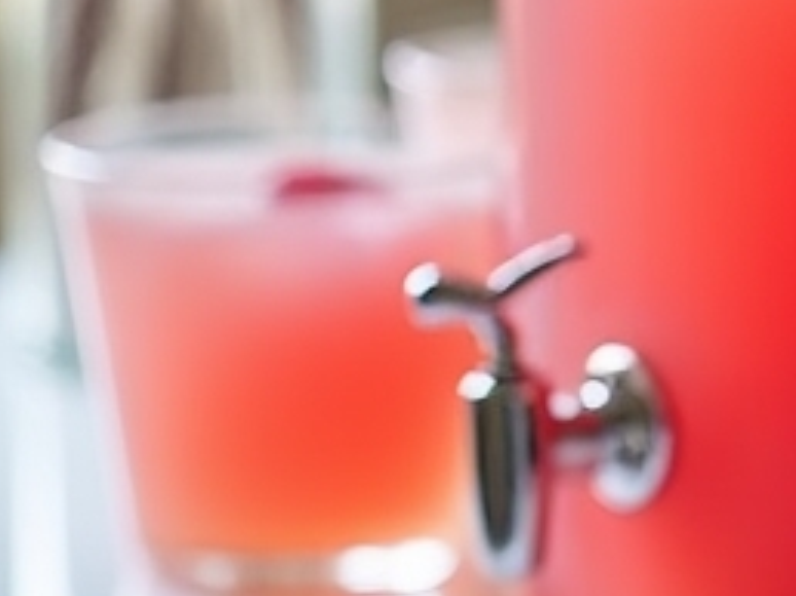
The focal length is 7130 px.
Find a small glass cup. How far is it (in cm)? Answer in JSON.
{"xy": [269, 335], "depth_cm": 134.5}
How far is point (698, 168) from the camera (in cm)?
120.0
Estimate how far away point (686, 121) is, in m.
1.200
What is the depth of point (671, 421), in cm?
120.6
